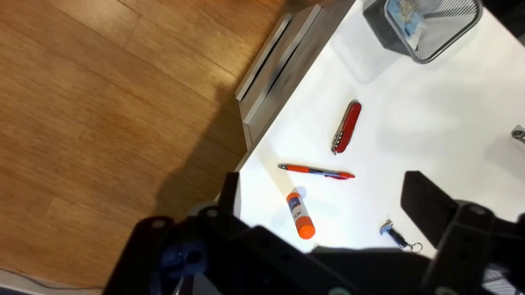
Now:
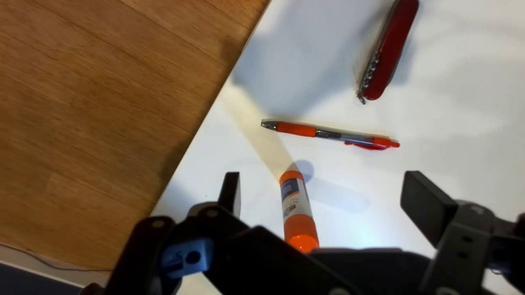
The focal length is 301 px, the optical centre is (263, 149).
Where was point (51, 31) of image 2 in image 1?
[68, 75]
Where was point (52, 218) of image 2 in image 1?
[49, 241]
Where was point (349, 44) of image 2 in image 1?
[327, 123]
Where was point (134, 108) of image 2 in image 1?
[137, 140]
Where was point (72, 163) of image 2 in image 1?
[75, 188]
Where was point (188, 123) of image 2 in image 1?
[183, 152]
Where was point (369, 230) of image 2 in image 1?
[339, 228]
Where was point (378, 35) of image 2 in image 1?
[341, 119]
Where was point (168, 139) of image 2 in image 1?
[166, 166]
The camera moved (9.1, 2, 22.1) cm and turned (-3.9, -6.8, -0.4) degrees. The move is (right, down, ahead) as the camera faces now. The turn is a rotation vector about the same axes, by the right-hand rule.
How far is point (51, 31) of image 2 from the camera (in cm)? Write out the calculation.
Match in image 1: (68, 75)
Lens distortion: small
With the camera's turn undone = (68, 75) rotated by (3.9, 6.8, 0.4) degrees = (113, 57)
Disparity in x = 113 − 51 = 62 px
Pixels from centre = 113 − 263 = -150 px
Depth = (focal length × move right − pixels from centre × move ahead) ÷ disparity = (301 × 9.1 − (-150) × 22.1) ÷ 62 = (2739.1 − (-3315)) ÷ 62 = 6054.1 ÷ 62 = 97.6 cm
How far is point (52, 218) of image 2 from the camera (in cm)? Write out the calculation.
Match in image 1: (49, 241)
Lens distortion: small
With the camera's turn undone = (49, 241) rotated by (3.9, 6.8, 0.4) degrees = (101, 212)
Disparity in x = 101 − 52 = 49 px
Pixels from centre = 101 − 263 = -162 px
Depth = (focal length × move right − pixels from centre × move ahead) ÷ disparity = (301 × 9.1 − (-162) × 22.1) ÷ 49 = (2739.1 − (-3580.2)) ÷ 49 = 6319.3 ÷ 49 = 129.0 cm
